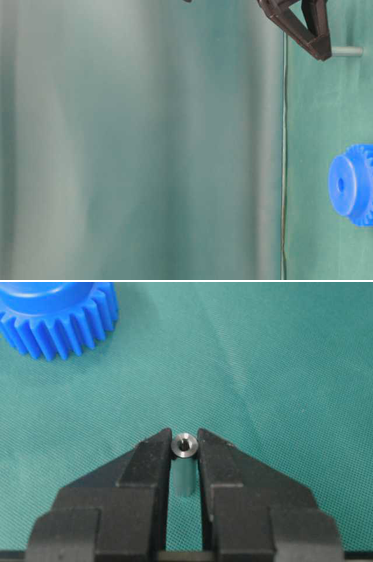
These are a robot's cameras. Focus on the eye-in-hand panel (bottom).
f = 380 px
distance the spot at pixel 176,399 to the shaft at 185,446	6.9cm.
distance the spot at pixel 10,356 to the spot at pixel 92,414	7.3cm.
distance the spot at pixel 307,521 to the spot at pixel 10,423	18.9cm.
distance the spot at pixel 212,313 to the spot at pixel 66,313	9.7cm.
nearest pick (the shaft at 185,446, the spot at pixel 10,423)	The shaft at 185,446.
